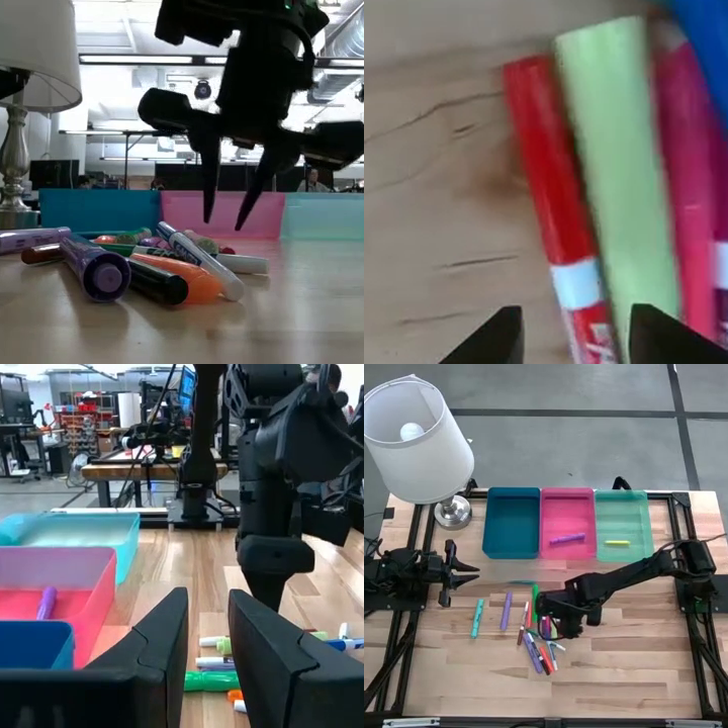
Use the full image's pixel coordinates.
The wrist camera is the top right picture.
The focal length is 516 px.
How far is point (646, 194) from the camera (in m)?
0.12
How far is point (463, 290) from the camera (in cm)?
12.8
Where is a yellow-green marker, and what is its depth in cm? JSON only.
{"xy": [619, 158], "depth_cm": 11.4}
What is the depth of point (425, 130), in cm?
11.6
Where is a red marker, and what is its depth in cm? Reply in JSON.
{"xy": [560, 253], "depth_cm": 12.0}
